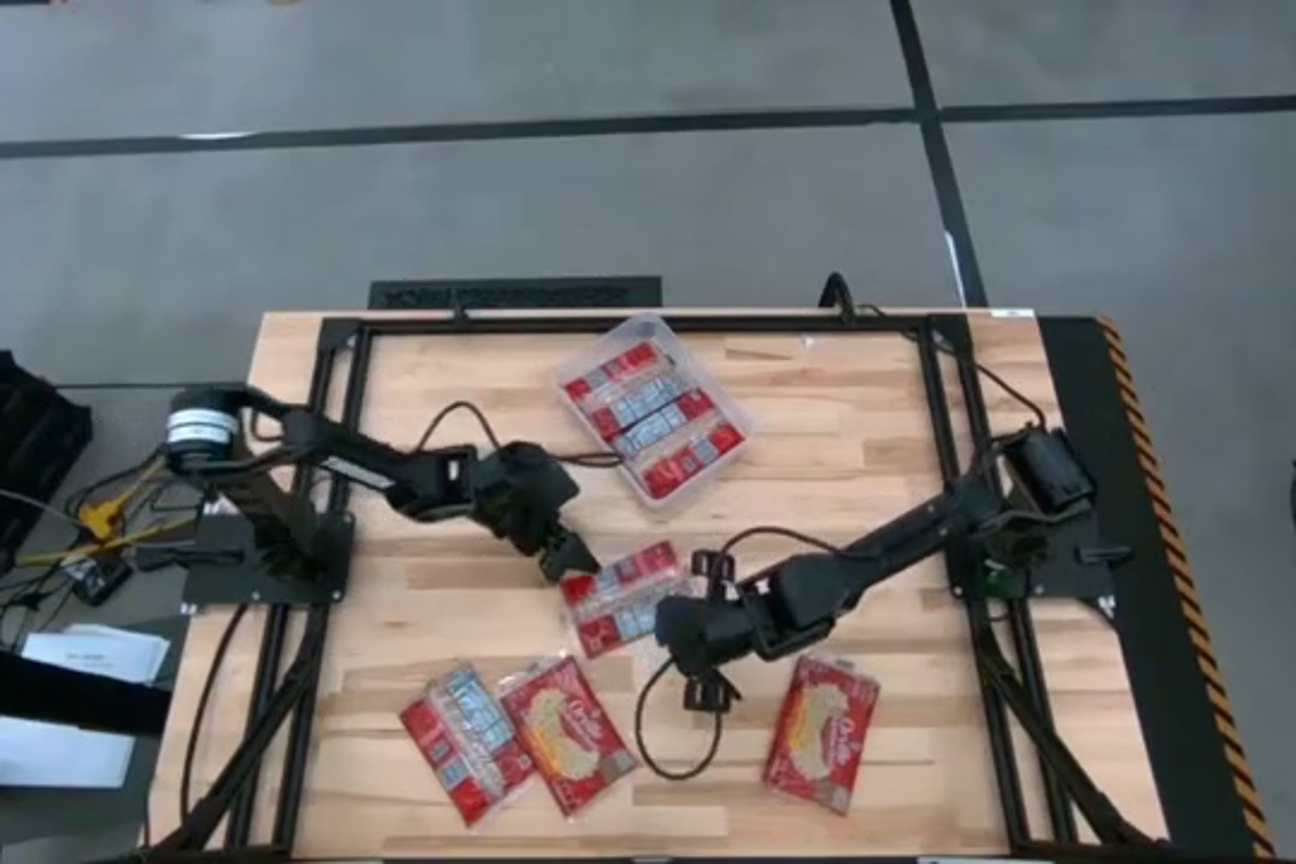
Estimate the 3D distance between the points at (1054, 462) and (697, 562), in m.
0.393
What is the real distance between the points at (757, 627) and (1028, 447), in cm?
30.0
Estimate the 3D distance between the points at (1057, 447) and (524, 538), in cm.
59.2
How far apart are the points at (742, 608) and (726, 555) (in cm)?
14.6
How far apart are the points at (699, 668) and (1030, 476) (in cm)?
35.1
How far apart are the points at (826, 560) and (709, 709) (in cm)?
23.8
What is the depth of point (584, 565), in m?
0.978
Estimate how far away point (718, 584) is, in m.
0.898
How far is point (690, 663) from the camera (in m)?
0.754
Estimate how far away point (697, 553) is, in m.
0.898
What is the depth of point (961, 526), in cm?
65.8
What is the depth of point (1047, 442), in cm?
67.3
